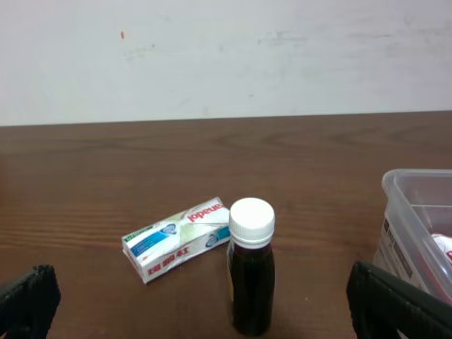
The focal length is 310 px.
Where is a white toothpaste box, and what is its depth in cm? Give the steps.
Pixel: (165, 244)
Edges: (169, 218), (189, 258)
Size in pixels = √((189 - 169)² + (258 - 218)²) = 45 px
Real size ≈ 4.5 cm
Depth = focal length × real size / size in pixels = 310 × 4.5 / 45 = 31.0 cm
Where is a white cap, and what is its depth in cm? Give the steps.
Pixel: (252, 213)
Edges: (251, 198), (251, 248)
Size in pixels = 248 - 198 = 50 px
Real size ≈ 3.3 cm
Depth = focal length × real size / size in pixels = 310 × 3.3 / 50 = 20.5 cm
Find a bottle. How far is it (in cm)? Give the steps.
Pixel: (250, 262)
Edges: (228, 266), (273, 266)
Size in pixels = 273 - 228 = 45 px
Real size ≈ 3.1 cm
Depth = focal length × real size / size in pixels = 310 × 3.1 / 45 = 21.4 cm
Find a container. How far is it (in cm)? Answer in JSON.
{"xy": [441, 201], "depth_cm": 25.0}
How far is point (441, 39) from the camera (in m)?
0.505
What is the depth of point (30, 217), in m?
0.394
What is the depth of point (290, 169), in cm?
44.4
